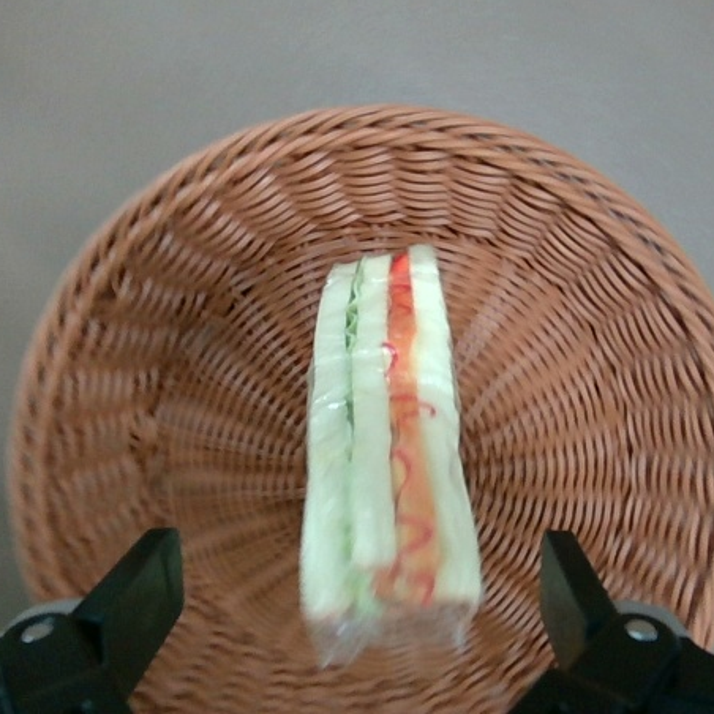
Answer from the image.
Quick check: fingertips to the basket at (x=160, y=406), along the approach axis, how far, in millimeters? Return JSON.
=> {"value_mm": 117}
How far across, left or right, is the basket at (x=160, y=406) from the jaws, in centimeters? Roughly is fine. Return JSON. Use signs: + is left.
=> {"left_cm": 10}
